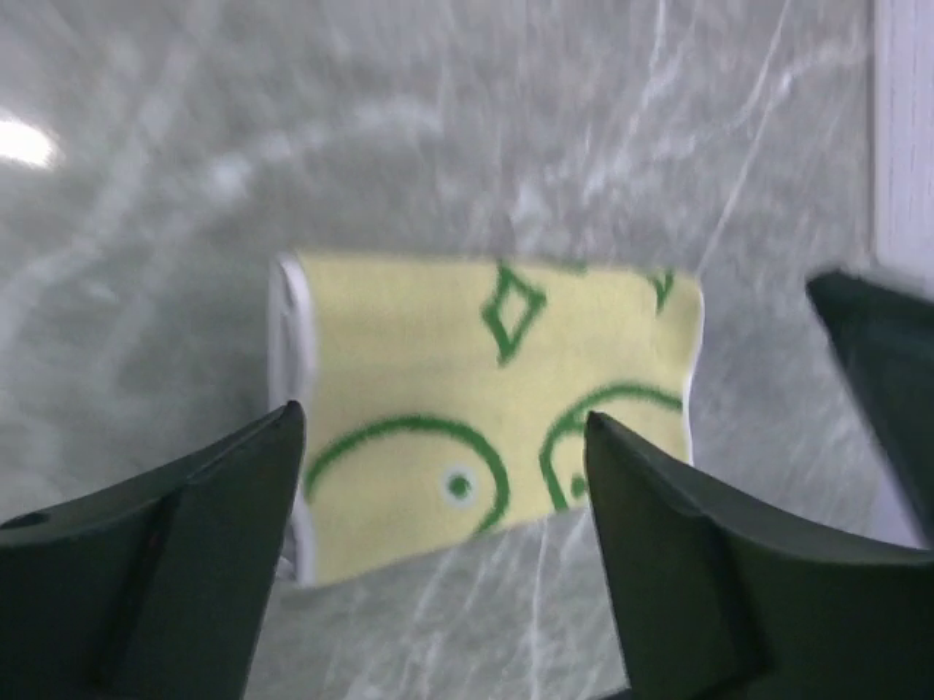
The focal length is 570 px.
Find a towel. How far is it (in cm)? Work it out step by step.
Pixel: (448, 379)
Edges: (486, 261), (486, 533)
Size in pixels = 533 − 261 = 272 px
Real size ≈ 12.4 cm
Depth = focal length × real size ÷ size in pixels = 570 × 12.4 ÷ 272 = 26.0 cm
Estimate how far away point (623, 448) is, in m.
0.113
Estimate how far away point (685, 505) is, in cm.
8.5
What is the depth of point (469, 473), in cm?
25.9
